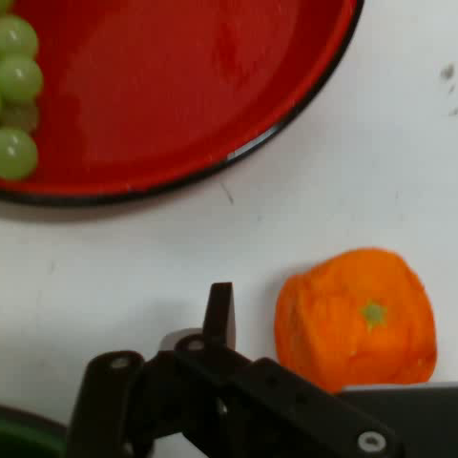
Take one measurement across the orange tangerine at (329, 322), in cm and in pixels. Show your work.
Real size ≈ 5.6 cm
Edge pixels: (274, 328), (433, 311)
Size in the image = sqrt((433 - 274)^2 + (328 - 311)^2) = 160 px
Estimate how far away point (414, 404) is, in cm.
11.2
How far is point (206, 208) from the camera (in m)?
0.234
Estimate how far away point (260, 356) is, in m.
0.217
